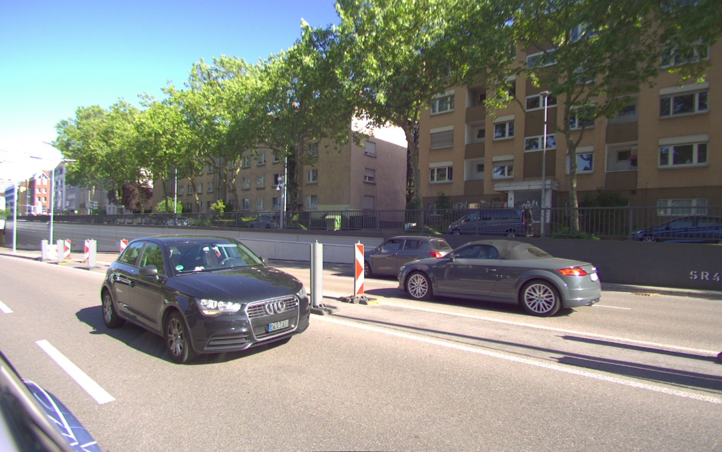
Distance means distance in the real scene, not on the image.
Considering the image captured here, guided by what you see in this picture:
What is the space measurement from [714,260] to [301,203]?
1392 inches

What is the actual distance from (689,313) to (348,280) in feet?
28.4

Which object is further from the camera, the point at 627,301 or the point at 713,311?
the point at 713,311

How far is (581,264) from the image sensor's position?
6.36 metres

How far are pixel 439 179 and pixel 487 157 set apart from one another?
4.36 metres

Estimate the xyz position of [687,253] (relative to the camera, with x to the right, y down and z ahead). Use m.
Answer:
(8.99, 0.75, 10.14)

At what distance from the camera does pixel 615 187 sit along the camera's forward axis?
22452mm

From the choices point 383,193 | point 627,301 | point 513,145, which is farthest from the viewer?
point 383,193

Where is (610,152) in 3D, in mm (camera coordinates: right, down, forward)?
(16310, -4499, 23990)

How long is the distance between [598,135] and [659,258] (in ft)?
50.4

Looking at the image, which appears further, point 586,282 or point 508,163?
point 508,163

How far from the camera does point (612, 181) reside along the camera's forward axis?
2257cm

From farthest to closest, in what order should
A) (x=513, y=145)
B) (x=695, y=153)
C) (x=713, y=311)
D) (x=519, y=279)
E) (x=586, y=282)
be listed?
(x=513, y=145), (x=695, y=153), (x=713, y=311), (x=519, y=279), (x=586, y=282)

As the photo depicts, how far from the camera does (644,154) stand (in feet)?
70.7

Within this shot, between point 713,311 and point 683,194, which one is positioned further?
point 683,194

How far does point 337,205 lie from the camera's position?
38.0 metres

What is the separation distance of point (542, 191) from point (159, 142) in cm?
3245

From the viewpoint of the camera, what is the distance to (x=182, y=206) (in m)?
61.1

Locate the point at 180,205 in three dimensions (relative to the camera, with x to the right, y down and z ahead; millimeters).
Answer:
(-28994, -3033, 62123)

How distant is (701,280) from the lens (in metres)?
9.97

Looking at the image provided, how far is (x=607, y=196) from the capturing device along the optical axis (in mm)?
21128

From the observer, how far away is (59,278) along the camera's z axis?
13460mm

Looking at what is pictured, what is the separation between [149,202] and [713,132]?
84.3m
